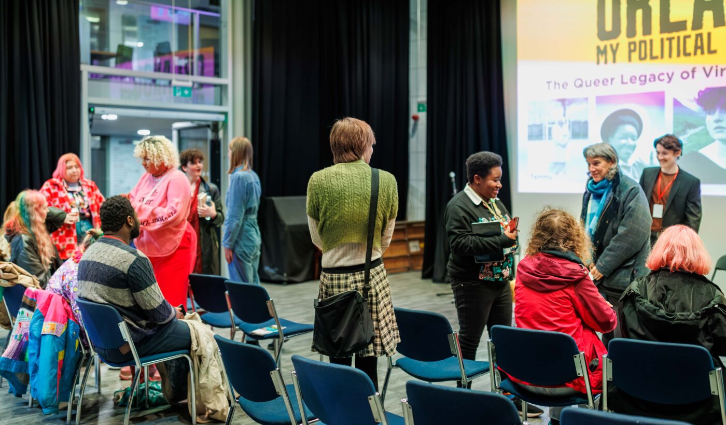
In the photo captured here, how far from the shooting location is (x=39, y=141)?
6.43 metres

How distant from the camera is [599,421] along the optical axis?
1692 mm

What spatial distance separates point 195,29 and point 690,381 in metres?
6.91

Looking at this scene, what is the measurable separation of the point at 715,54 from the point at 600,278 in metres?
2.80

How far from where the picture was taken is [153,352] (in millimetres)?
3242

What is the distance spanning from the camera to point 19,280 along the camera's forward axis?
378 centimetres

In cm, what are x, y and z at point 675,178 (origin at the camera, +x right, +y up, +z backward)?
(231, 25, -494)

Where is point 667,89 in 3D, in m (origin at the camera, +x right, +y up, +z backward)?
(2.69, 1.09, -5.91)

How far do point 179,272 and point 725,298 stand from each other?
3.03 metres

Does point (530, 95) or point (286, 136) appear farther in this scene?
point (286, 136)

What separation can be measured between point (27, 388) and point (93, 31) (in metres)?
4.50

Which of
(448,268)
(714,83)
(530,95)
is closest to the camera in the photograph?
(448,268)

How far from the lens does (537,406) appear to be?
11.7 feet

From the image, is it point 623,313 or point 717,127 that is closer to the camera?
point 623,313

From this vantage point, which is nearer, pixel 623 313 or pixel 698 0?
pixel 623 313

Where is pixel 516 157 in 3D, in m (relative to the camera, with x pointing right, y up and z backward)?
(1.74, 0.62, -7.57)

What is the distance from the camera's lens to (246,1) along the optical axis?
8289mm

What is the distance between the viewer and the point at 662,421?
1.62 meters

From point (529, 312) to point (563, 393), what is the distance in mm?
351

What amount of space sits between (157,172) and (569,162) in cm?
420

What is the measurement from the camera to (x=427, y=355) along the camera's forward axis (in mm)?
3146

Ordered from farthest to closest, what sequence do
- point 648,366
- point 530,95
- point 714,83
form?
point 530,95, point 714,83, point 648,366

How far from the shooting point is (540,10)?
6.93 m
